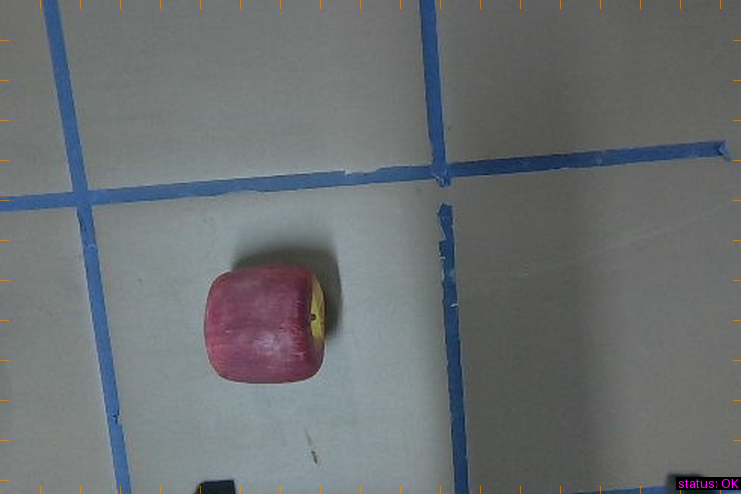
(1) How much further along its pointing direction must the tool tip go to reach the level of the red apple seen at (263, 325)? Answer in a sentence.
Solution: Measured along the approach axis, the fingertips are short of the red apple seen at (263, 325) by 25.3 cm.
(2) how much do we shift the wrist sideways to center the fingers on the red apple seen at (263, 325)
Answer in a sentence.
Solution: Seen from the wrist camera, the red apple seen at (263, 325) is offset from the fingertips by 9.0 cm to the left.
